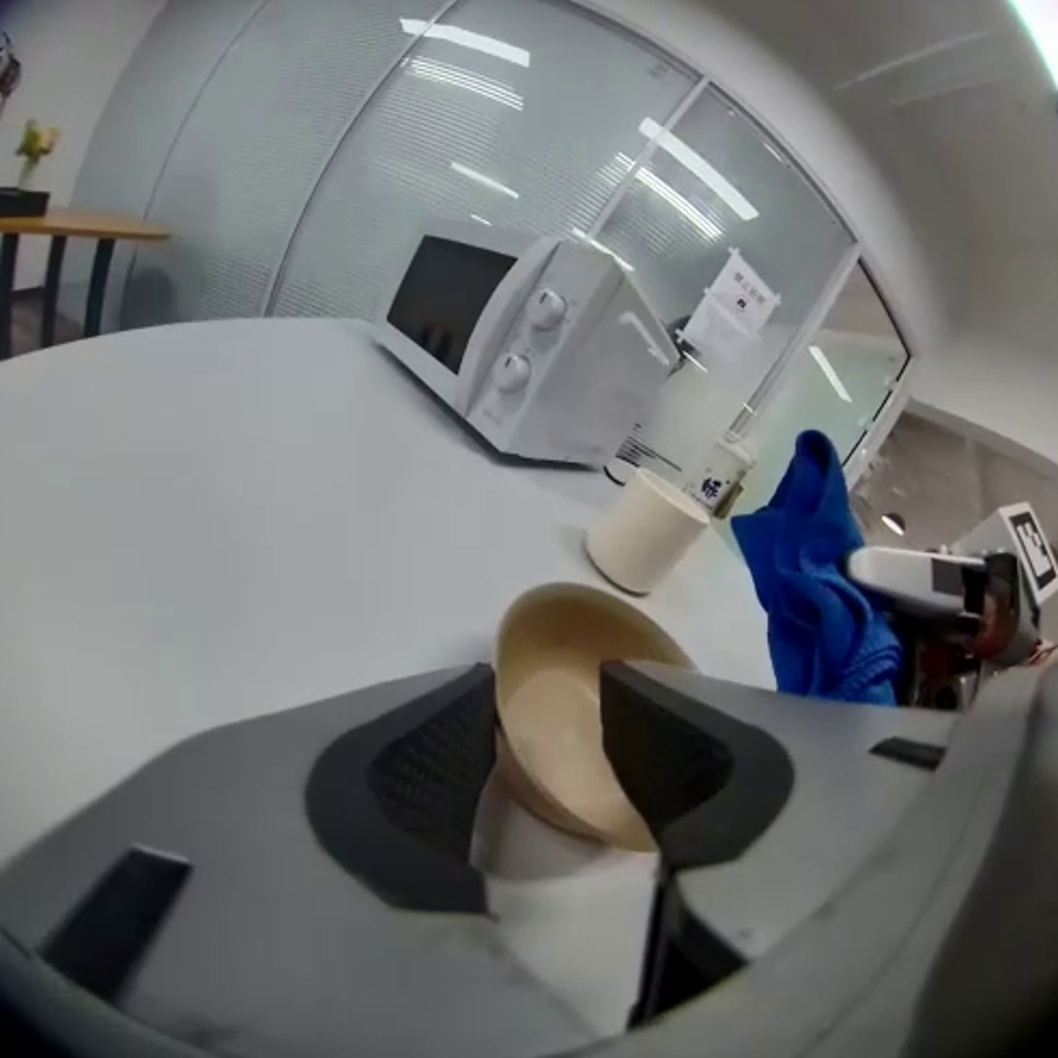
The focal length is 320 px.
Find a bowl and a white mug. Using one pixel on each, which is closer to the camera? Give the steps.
Bowl: pixel (568, 650), depth ≈ 16.7 cm
White mug: pixel (639, 540), depth ≈ 26.1 cm
Depths: 16.7 < 26.1
Closer: bowl
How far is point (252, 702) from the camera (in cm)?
8.7
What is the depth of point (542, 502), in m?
0.35
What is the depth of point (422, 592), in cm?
17.5
